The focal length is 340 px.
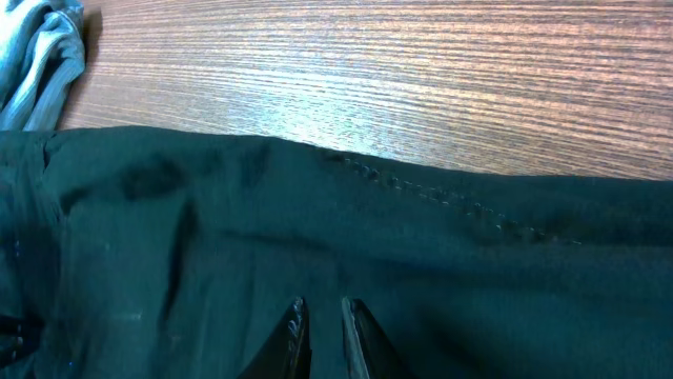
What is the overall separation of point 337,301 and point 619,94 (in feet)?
0.381

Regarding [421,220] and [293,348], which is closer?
[293,348]

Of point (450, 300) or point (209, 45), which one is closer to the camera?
point (450, 300)

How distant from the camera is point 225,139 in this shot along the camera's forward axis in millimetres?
175

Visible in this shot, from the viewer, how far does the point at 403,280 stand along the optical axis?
0.122 meters

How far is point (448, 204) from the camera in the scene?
0.117 meters

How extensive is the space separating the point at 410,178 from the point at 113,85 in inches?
9.21

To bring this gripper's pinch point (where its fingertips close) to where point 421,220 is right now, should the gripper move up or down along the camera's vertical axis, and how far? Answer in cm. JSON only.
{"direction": "up", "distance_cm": 2.4}

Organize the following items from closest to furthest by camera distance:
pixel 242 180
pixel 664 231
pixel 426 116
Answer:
pixel 664 231, pixel 426 116, pixel 242 180

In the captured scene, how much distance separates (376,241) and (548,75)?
81 mm

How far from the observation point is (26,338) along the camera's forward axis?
22.0cm

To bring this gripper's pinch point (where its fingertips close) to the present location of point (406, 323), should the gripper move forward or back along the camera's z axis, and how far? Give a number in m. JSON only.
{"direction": "forward", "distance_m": 0.024}

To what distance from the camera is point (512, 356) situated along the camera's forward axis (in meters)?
0.101

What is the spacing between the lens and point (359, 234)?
130 mm

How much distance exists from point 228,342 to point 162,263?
0.058m

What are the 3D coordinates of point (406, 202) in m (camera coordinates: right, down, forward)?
(0.026, 0.005, 0.124)

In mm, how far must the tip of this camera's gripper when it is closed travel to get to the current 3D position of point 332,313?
41

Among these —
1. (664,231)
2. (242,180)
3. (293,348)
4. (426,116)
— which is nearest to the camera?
(293,348)

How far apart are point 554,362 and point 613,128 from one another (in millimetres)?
71

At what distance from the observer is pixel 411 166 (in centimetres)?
12.8

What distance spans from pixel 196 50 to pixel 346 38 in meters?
0.104

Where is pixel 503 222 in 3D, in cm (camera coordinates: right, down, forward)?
(5.4, 1.1, 10.9)

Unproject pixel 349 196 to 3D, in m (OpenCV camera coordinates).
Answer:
(0.006, 0.003, 0.134)

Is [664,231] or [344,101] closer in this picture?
[664,231]

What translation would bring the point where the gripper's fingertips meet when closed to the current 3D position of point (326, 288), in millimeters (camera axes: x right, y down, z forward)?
(-3, 5, 42)

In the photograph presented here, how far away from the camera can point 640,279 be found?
9.1 centimetres

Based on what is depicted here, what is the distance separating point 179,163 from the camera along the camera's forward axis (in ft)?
0.603
